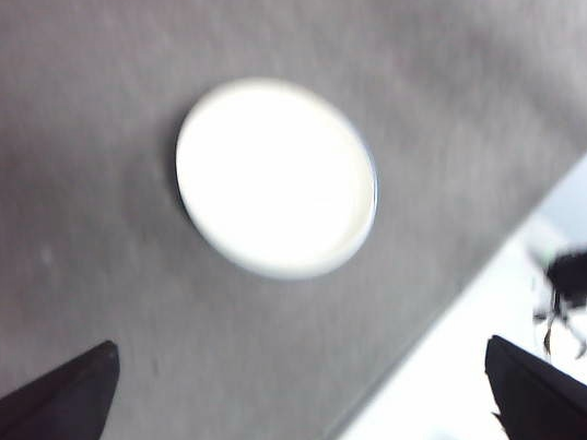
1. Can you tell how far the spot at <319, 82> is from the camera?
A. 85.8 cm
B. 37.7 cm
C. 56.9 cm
C
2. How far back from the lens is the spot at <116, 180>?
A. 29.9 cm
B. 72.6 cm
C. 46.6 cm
C
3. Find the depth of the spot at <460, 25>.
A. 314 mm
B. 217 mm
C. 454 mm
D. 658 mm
D
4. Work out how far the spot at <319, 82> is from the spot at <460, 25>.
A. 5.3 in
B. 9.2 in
B
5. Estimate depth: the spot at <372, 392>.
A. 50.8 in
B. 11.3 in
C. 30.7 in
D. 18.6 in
D
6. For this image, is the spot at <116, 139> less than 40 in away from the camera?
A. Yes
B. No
A
